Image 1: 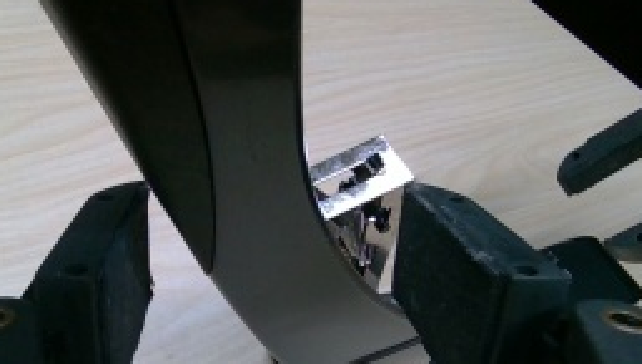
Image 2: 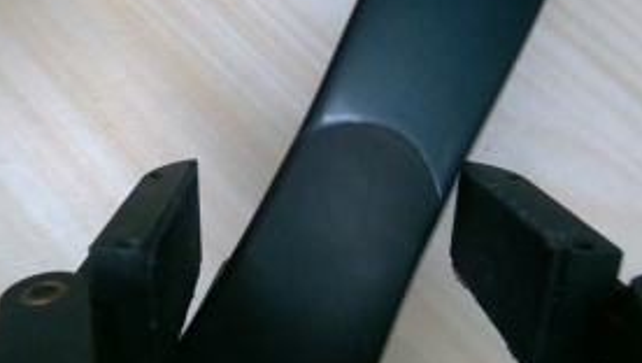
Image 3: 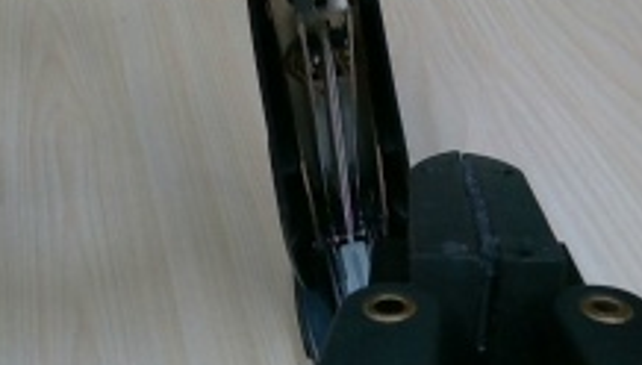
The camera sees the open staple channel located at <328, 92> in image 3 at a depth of 190 millimeters.
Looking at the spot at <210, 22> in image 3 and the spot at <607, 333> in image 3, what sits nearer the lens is the spot at <607, 333> in image 3.
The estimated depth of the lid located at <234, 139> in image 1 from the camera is 77 millimeters.
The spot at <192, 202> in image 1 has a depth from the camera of 85 millimeters.
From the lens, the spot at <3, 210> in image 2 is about 178 millimeters away.
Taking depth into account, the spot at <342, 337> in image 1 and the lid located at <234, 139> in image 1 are 84 millimeters apart.
